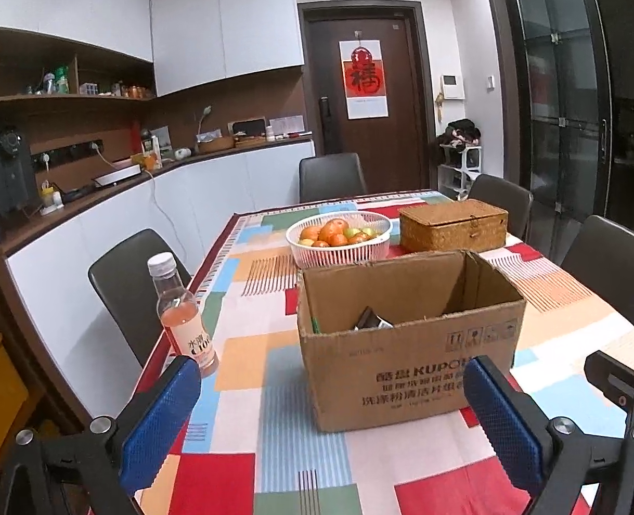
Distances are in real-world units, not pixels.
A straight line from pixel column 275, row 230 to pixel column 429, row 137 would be 1.84 m long.
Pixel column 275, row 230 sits 1.06 m from the camera.
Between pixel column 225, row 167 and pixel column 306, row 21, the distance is 1.36 m.
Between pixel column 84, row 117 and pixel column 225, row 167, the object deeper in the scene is pixel column 225, row 167.
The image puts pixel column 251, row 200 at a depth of 2.12 m.
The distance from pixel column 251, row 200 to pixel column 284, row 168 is 0.31 m.
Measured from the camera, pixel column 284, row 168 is 2.07 m away.
